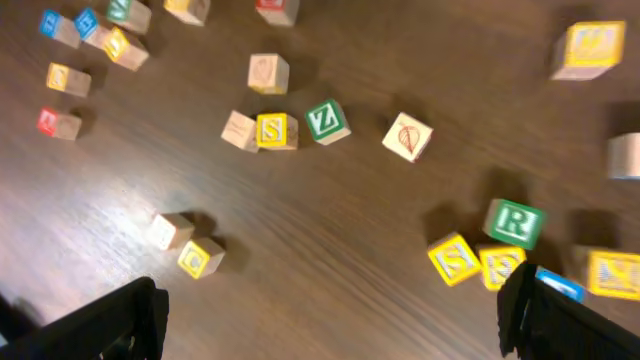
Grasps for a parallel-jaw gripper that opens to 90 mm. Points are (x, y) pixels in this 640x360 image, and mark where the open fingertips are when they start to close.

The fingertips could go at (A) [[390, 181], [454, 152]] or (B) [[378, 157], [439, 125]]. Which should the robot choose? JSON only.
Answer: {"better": "B", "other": "slips"}

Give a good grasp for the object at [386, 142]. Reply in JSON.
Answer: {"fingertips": [[382, 127], [434, 156]]}

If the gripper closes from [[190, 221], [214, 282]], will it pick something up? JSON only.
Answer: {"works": false, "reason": "blocked"}

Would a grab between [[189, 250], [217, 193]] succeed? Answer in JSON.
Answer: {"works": false, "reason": "finger_hits_object"}

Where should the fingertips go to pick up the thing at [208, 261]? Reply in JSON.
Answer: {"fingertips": [[192, 281], [221, 228]]}

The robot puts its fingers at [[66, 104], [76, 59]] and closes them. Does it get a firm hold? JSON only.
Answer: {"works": true}

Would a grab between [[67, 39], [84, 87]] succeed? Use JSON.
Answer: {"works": false, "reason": "finger_hits_object"}

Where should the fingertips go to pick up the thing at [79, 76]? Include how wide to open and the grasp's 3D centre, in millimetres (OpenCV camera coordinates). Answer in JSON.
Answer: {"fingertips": [[73, 102], [82, 64]], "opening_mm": 53, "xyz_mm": [-319, -128, 429]}

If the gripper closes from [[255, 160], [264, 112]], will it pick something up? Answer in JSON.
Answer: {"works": true}

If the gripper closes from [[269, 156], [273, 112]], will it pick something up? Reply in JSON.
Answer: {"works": true}

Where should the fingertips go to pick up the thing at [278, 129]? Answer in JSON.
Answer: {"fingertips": [[261, 163], [268, 108]]}

